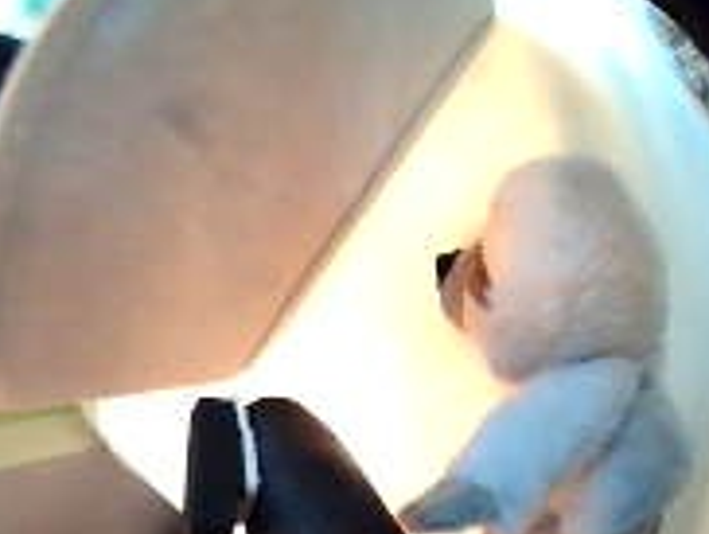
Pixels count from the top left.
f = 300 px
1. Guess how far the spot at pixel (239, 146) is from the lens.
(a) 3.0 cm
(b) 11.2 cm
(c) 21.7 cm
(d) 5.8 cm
b
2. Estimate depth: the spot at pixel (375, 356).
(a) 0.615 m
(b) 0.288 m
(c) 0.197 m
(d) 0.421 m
c
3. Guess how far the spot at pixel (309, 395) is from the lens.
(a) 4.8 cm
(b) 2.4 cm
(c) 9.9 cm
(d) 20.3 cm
d
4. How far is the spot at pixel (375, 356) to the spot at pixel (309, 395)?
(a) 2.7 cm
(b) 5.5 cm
b
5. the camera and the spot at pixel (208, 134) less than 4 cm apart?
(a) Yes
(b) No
b
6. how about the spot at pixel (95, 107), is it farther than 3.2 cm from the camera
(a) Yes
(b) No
a
